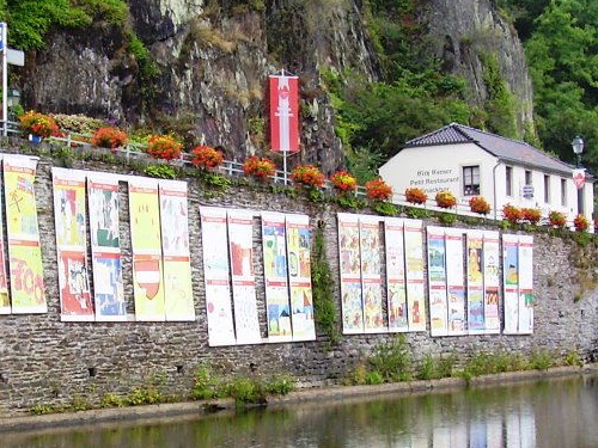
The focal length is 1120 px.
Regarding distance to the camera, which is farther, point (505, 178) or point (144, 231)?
point (505, 178)

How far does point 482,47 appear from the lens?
63.4 meters

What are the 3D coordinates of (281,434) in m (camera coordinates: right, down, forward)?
(-0.35, 4.33, 23.01)

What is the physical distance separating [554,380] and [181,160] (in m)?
17.7

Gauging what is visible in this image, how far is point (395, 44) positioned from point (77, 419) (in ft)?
138

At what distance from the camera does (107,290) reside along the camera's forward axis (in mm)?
25283

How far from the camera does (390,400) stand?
30.9m

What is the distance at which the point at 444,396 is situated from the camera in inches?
1291

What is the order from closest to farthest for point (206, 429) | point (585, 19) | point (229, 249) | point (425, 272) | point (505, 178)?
point (206, 429) → point (229, 249) → point (425, 272) → point (505, 178) → point (585, 19)

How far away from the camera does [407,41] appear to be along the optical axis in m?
62.2

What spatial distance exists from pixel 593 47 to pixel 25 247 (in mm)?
62133

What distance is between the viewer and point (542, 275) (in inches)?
1670

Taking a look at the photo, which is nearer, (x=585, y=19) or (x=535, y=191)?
(x=535, y=191)

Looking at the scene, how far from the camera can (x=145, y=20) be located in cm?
4215

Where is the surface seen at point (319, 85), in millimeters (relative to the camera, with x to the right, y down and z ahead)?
(895, -6102, 50130)

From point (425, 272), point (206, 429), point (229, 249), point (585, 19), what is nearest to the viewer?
point (206, 429)

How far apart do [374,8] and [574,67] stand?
17.9 metres

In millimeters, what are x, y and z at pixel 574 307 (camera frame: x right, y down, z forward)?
(10588, 3250, 44278)

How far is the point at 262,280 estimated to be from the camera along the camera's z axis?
29.8 metres

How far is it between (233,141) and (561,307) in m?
13.9

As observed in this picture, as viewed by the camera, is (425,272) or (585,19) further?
(585,19)

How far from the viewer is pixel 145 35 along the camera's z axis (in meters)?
42.0

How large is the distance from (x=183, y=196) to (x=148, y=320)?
11.0 feet
